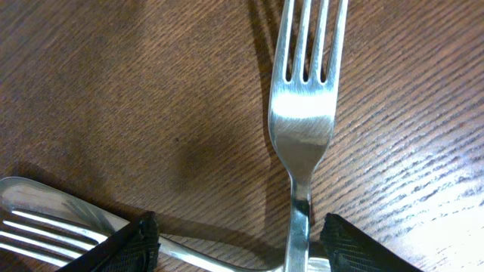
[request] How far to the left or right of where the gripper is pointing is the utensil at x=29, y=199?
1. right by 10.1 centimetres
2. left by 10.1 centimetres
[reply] 2
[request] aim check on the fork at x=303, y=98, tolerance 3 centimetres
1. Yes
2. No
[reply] 2
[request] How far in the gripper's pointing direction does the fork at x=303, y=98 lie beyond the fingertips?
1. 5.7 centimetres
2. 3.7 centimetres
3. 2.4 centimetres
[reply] 3
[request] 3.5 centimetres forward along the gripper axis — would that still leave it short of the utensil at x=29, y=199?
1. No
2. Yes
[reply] 1
